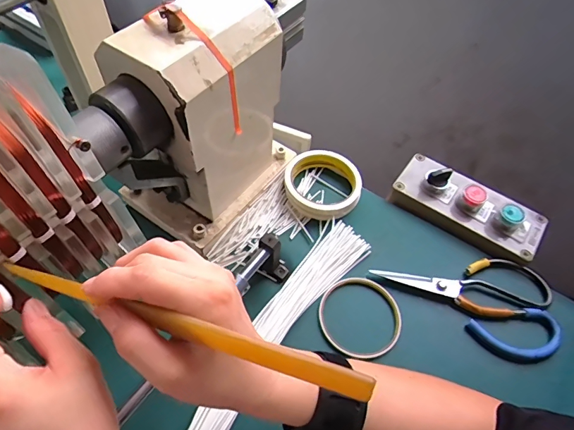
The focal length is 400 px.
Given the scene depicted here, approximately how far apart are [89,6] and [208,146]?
0.198m

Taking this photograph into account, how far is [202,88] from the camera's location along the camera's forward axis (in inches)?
12.43

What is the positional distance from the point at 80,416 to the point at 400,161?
1.361 meters

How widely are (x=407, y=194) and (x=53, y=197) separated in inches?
15.06

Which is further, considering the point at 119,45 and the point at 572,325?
the point at 572,325

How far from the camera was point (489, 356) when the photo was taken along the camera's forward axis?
40.6 cm

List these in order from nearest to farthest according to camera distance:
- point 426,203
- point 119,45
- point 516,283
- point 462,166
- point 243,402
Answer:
point 243,402, point 119,45, point 516,283, point 426,203, point 462,166

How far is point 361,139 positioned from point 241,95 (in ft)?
3.632

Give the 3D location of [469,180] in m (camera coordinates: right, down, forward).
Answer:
(0.236, -0.044, 0.521)

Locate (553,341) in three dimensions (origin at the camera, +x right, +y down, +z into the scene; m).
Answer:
(0.269, 0.128, 0.407)

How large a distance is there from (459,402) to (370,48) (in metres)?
1.059

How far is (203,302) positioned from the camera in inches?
8.17

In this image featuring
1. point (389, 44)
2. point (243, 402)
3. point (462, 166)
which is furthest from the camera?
point (462, 166)

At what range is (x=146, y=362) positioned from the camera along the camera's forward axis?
20.7 cm

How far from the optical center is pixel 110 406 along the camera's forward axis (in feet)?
0.753

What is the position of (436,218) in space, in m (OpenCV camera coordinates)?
(0.181, 0.004, 0.489)

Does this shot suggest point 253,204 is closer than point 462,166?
Yes

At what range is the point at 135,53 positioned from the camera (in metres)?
0.306

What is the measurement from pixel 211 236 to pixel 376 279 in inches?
7.33

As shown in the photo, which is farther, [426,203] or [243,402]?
[426,203]

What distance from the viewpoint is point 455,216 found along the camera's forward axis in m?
0.484

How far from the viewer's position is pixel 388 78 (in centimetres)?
115.6

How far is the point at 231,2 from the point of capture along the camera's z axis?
0.356m
